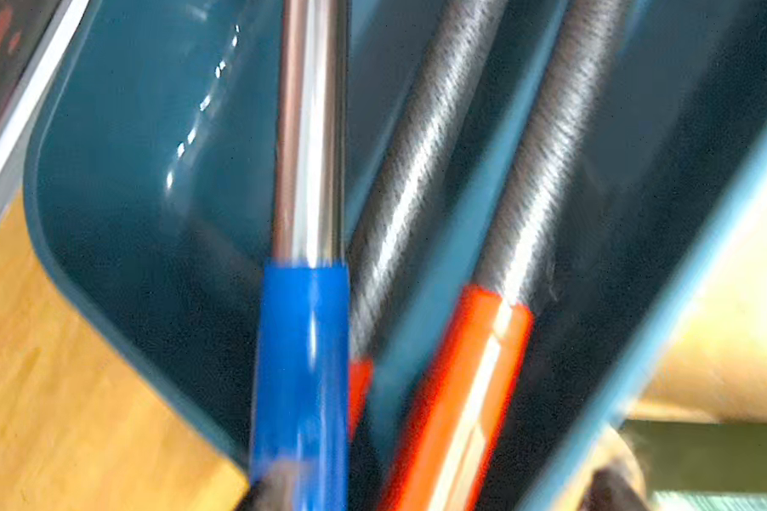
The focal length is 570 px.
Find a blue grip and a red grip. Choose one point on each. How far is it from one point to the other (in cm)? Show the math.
Blue grip: pixel (302, 368), depth ≈ 15.6 cm
Red grip: pixel (438, 471), depth ≈ 17.1 cm
Offset in the image plane ≈ 5.1 cm
Depth offset = 17.1 - 15.6 = 1.5 cm
Distance = √(offset in the image plane² + depth offset²) = √(5.1² + 1.5²) = 5.3 cm
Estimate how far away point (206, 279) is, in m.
0.28
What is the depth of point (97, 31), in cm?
23.7
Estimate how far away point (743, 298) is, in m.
0.23
